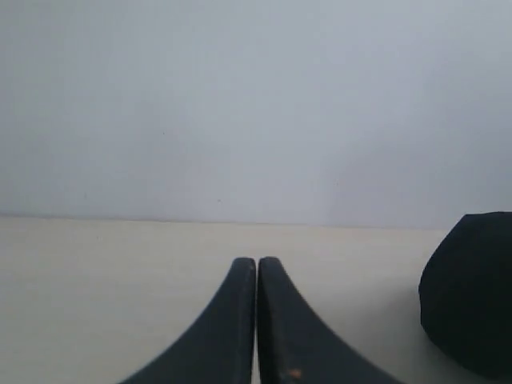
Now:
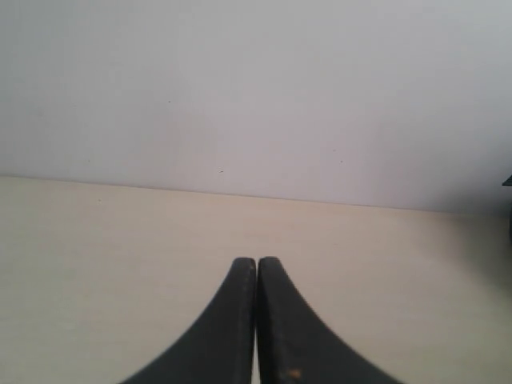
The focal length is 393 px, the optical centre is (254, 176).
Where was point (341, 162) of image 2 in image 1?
[337, 188]
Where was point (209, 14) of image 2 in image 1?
[199, 52]
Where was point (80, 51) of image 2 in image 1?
[75, 94]
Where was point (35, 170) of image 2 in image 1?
[33, 212]
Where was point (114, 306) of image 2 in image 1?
[113, 352]
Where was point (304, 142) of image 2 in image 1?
[299, 170]
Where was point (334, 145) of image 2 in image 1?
[329, 172]
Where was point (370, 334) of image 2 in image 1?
hidden
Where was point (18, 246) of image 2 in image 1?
[16, 293]
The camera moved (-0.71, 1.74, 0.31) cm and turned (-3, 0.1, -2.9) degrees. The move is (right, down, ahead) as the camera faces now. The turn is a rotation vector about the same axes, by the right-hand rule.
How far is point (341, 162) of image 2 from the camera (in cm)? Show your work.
Same point in image 1: (337, 188)
Lens distortion: small
With the camera's turn undone = (337, 188) rotated by (3, -0.1, 2.9) degrees = (336, 172)
Shift in y = 172 - 162 = 10 px
Pixels from centre = 172 - 176 = -4 px
Depth = (focal length * move down - pixels from centre * move ahead) / shift = (393 * 1.74 - (-4) * 0.31) / 10 = (683.82 - (-1.24)) / 10 = 685.06 / 10 = 68.5 cm
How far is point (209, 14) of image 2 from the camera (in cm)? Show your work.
Same point in image 1: (199, 52)
Lens distortion: small
With the camera's turn undone = (199, 52) rotated by (3, -0.1, 2.9) degrees = (204, 26)
Shift in y = 26 - 14 = 12 px
Pixels from centre = 26 - 176 = -150 px
Depth = (focal length * move down - pixels from centre * move ahead) / shift = (393 * 1.74 - (-150) * 0.31) / 12 = (683.82 - (-46.5)) / 12 = 730.32 / 12 = 60.9 cm
